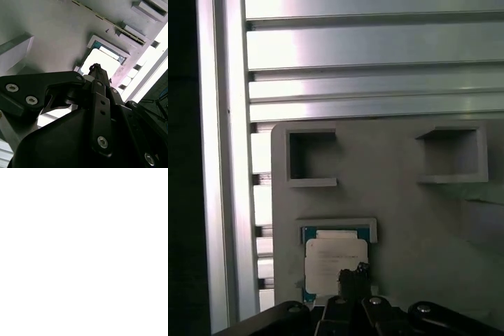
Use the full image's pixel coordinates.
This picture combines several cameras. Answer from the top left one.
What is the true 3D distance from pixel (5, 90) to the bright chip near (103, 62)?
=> 13 cm
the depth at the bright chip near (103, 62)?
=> 18 cm
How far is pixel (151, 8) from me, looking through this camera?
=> 14 cm
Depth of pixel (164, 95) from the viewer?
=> 107 cm
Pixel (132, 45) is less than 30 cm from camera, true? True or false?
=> true
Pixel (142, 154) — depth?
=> 7 cm
